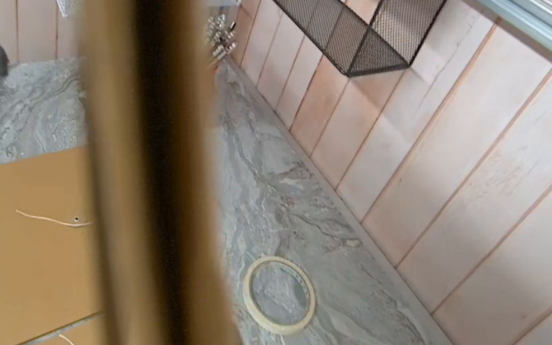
If I'm looking through this camera, how far away is point (441,339)?
A. 0.663 metres
B. 1.100 metres
C. 1.824 metres
A

Report the depth value at point (272,323).
A. 0.598 metres
B. 1.547 metres
C. 0.962 metres
A

How much further from the camera does point (62,76) appear to be than point (320,291)?
A. 0.109 metres
B. 0.167 metres
A

How far into the scene is point (517,289), counting from the camera?
A. 2.983 metres
B. 0.290 metres
C. 0.631 metres
D. 1.372 metres
C

Does the gap between the lens and point (277,16) exceed 1.9 metres?
A. Yes
B. No
B

Looking at this photo, what's the depth of point (289,178)?
A. 0.291 metres
B. 1.233 metres
C. 0.471 metres
D. 0.762 metres
D

Give an estimate of the distance between point (289,178) and point (441,339).
A. 0.507 metres
B. 0.280 metres
B

